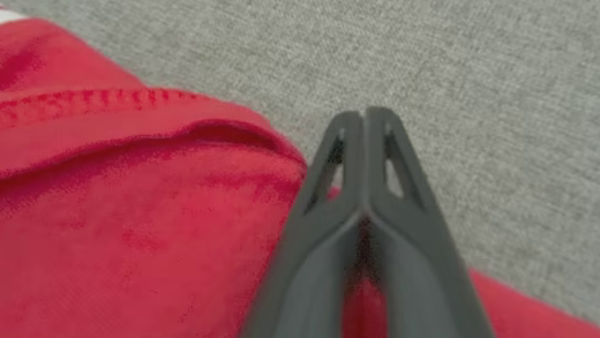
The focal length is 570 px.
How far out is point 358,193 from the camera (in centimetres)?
8.1

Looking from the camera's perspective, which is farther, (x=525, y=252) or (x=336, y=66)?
(x=336, y=66)

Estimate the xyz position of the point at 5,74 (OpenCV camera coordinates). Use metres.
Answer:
(-0.054, -0.018, 0.107)

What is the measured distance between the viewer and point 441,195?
11.6cm

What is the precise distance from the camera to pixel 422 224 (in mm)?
78

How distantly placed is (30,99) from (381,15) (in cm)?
8.2

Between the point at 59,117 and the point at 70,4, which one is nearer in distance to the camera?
the point at 59,117

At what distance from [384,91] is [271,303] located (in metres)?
0.072

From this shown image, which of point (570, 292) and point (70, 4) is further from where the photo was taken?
point (70, 4)

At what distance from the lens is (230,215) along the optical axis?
8.9 cm

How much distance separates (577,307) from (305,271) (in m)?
0.060

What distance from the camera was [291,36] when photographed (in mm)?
139

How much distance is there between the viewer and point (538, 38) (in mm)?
130

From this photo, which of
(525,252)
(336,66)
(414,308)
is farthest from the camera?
(336,66)

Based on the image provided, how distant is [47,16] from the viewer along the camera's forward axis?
15.1cm

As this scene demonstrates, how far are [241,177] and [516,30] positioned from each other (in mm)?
81

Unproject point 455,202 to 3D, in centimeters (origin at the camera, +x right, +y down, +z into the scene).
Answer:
(3.1, 0.7, 11.5)

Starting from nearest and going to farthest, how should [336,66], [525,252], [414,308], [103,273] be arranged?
[414,308]
[103,273]
[525,252]
[336,66]

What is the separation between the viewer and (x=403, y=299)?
6.9 cm

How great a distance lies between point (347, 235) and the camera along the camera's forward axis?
7.6 cm

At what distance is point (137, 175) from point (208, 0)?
0.240ft

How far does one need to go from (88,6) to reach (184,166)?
3.27 inches

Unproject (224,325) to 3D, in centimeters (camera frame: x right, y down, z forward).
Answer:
(-1.0, 2.1, 8.4)
